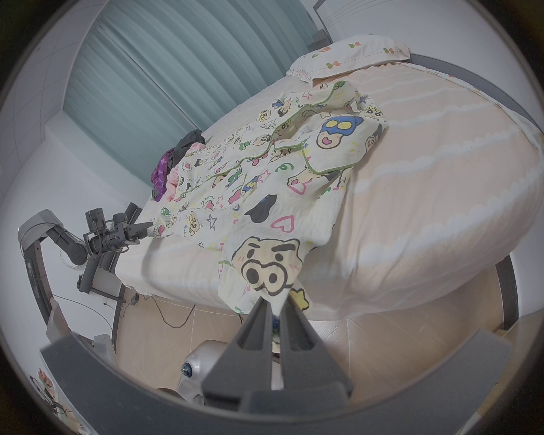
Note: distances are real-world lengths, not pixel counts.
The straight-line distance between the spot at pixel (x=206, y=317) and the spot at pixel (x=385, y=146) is 93 cm.
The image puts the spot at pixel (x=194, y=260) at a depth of 21 cm.
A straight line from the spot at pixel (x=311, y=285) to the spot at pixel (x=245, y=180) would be 18 cm long.
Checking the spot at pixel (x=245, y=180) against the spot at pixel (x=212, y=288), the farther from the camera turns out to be the spot at pixel (x=245, y=180).
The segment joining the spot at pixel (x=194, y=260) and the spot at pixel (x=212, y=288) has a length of 6 cm.
